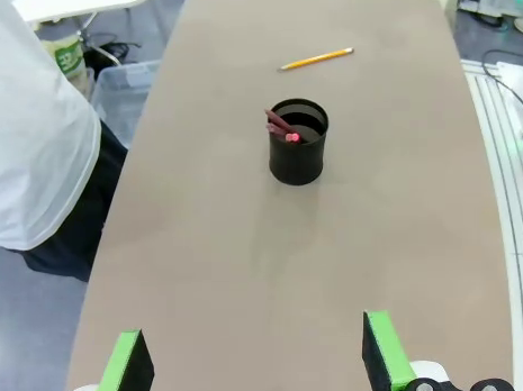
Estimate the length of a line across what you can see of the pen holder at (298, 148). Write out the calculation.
Physical size ~ 12.5 cm
Opposite edges: (291, 185), (303, 99)
Size in the image = sqrt((303 - 291)**2 + (185 - 99)**2) = 87 px
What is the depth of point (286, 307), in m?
0.517
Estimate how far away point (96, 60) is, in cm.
201.0
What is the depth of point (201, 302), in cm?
52.7
